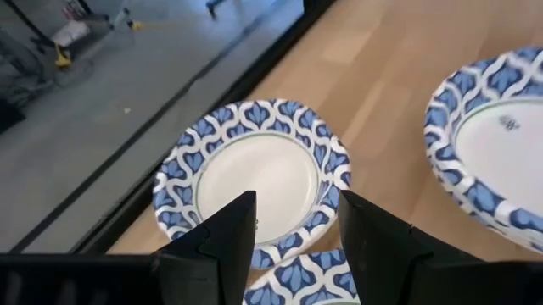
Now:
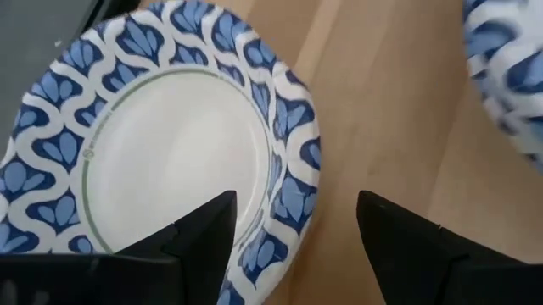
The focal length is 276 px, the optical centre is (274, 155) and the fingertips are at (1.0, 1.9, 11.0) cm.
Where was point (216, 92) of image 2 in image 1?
[290, 149]
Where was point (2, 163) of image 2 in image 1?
[169, 159]
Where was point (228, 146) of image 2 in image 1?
[292, 178]
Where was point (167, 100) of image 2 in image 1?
[259, 148]
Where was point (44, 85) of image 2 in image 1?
[199, 125]
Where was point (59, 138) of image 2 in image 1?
[194, 155]
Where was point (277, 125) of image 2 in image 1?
[328, 166]
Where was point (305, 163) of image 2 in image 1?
[343, 181]
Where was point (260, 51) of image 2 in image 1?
[325, 129]
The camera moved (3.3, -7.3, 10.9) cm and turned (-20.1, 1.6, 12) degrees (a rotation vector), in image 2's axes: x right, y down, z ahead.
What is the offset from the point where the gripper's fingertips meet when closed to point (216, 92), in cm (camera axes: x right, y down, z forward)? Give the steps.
In image 1: (290, 149)
Lens distortion: small
Without the rotation = (290, 149) rotated by (20.1, -1.6, -12) degrees = (271, 45)
Disparity in x = 271 - 216 = 55 px
Pixels from centre = 271 - 274 = -3 px
Depth = (focal length · move right - pixels from centre · move ahead) / disparity = (276 · 3.3 - (-3) · 10.9) / 55 = (910.8 - (-32.7)) / 55 = 943.5 / 55 = 17.2 cm
Right of the camera = (x - centre x) · depth / focal length = (216 - 274) · 17.2 / 276 = -3.6 cm
Down from the camera = (y - centre y) · depth / focal length = (92 - 155) · 17.2 / 276 = -3.9 cm
From the fingertips = (right, down, depth) - fingertips = (-3.6, -3.9, 17.2) - (1.0, 1.9, 11.0) = (-4.6, -5.8, 6.2) cm
Between the fingers? no
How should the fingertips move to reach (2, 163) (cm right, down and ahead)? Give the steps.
In image 1: (169, 159)
Lens distortion: small
Without the rotation = (169, 159) rotated by (20.1, -1.6, -12) degrees = (148, 83)
Disparity in x = 148 - 2 = 146 px
Pixels from centre = 148 - 274 = -126 px
Depth = (focal length · move right - pixels from centre · move ahead) / disparity = (276 · 3.3 - (-126) · 10.9) / 146 = (910.8 - (-1373.4)) / 146 = 2284.2 / 146 = 15.6 cm
Right of the camera = (x - centre x) · depth / focal length = (2 - 274) · 15.6 / 276 = -15.4 cm
Down from the camera = (y - centre y) · depth / focal length = (163 - 155) · 15.6 / 276 = 0.5 cm
From the fingertips = (right, down, depth) - fingertips = (-15.4, 0.5, 15.6) - (1.0, 1.9, 11.0) = (-16.4, -1.4, 4.6) cm
Between the fingers? no
